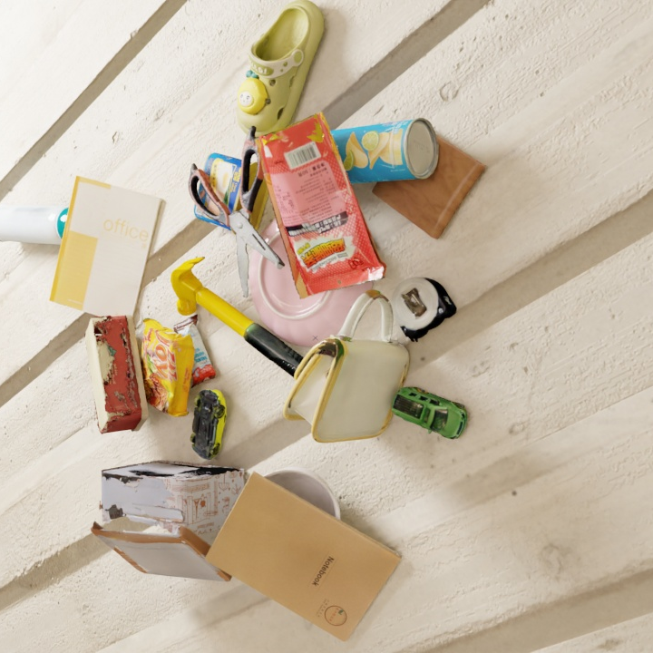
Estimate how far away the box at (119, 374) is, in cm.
124.7
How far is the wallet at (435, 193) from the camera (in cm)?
99.2
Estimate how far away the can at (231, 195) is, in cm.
115.2
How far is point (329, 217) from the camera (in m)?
0.956
